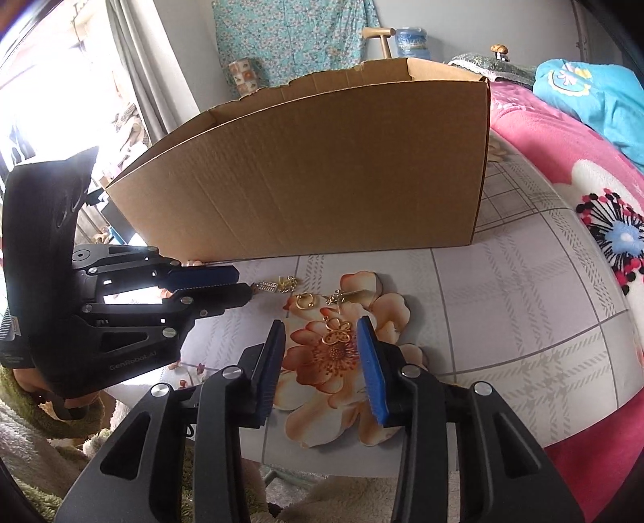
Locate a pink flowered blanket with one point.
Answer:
(604, 201)

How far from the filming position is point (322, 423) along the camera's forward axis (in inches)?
4.19

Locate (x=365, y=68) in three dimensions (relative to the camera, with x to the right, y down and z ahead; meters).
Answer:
(0.056, -0.238, 0.224)

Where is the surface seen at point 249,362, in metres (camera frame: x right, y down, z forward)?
(-0.026, 0.036, 0.087)

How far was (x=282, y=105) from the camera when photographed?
9.6cm

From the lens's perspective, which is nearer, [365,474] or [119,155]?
[365,474]

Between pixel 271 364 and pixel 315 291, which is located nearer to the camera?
pixel 271 364

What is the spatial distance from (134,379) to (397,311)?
21.4 centimetres

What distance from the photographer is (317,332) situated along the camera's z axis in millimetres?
144

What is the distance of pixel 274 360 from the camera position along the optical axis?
9.0cm

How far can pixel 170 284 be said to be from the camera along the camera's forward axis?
144 mm

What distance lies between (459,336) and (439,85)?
12.5 cm

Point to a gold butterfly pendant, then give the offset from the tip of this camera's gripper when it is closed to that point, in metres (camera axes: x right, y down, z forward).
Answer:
(336, 333), offset (0.009, 0.002, 0.011)

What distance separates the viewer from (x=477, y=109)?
0.263 feet

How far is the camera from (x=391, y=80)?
0.229 metres

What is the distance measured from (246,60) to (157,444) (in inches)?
83.99

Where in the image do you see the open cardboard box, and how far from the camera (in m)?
(322,173), 0.127 m

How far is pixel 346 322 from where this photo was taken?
5.61 inches

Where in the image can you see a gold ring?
[304, 301]

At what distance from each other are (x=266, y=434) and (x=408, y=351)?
8.9 cm

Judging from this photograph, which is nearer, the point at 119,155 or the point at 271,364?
the point at 271,364
